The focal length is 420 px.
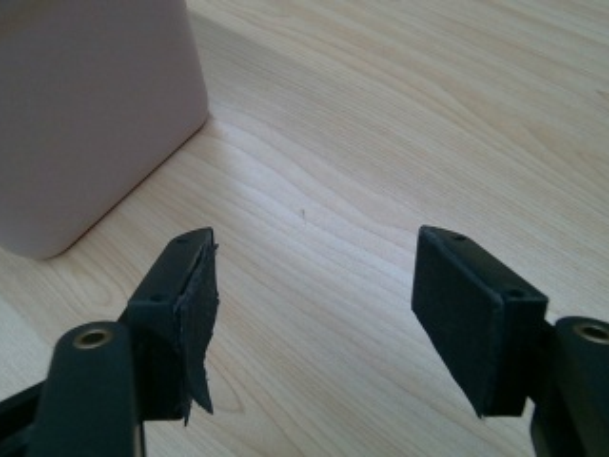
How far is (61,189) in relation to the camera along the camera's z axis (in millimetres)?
200

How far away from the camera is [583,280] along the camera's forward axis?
0.22 meters

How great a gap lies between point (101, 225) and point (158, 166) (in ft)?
0.16

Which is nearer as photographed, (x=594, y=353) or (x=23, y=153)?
(x=594, y=353)

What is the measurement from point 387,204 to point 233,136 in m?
0.11

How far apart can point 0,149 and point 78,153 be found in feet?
0.12

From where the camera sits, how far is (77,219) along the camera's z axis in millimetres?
218

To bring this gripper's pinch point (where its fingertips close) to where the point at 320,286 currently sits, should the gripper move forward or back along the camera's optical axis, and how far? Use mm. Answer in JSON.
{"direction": "forward", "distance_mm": 106}

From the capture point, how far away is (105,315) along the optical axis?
0.692 ft

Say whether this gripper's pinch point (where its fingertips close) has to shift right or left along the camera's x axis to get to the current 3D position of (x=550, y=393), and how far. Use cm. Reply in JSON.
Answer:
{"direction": "right", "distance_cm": 3.7}

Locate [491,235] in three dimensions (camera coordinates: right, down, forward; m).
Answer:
(0.103, 0.004, 0.233)

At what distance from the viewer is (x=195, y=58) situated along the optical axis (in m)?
0.23

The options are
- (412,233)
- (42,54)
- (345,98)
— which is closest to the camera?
(42,54)

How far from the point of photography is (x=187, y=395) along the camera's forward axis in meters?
0.07

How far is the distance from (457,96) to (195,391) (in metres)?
0.27

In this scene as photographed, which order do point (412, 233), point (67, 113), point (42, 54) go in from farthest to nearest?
1. point (412, 233)
2. point (67, 113)
3. point (42, 54)

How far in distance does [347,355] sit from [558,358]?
145 millimetres

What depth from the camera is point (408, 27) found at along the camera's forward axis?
311mm

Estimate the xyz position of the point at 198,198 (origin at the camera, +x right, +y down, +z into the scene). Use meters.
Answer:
(-0.063, -0.018, 0.243)

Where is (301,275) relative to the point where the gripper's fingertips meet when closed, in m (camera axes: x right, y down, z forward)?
(-0.004, 0.018, 0.109)

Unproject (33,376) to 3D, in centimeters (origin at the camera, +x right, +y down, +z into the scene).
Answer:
(-13.5, 7.3, 19.7)

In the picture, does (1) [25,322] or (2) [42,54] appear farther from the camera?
(1) [25,322]

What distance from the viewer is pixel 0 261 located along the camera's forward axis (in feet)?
0.73

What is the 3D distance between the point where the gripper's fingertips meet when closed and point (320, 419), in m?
0.11

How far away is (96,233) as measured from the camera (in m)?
0.23

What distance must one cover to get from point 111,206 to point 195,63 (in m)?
0.10

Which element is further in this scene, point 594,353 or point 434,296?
point 434,296
